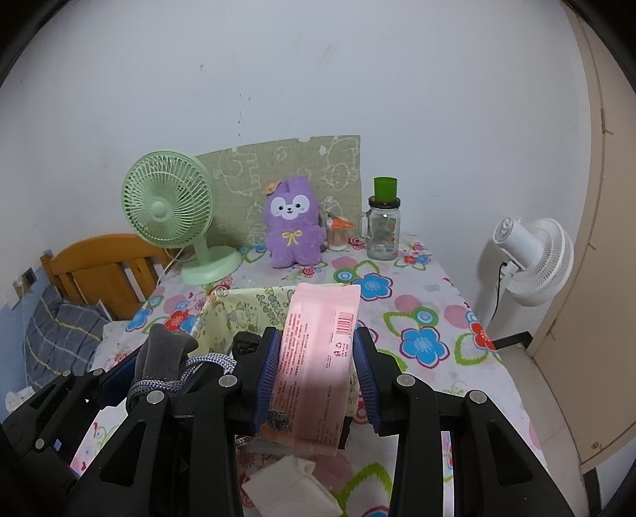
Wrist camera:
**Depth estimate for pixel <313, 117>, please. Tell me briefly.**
The camera sees pixel <313, 117> at a depth of 0.513 metres.

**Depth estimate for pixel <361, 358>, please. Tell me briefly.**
The camera sees pixel <361, 358> at a depth of 0.097 metres.

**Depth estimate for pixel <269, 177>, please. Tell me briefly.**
The camera sees pixel <269, 177> at a depth of 0.594 metres.

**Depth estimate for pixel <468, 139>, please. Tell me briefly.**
The camera sees pixel <468, 139> at a depth of 0.520 metres.

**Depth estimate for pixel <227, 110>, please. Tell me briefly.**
The camera sees pixel <227, 110> at a depth of 0.489 metres.

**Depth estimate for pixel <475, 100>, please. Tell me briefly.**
The camera sees pixel <475, 100> at a depth of 0.452 metres.

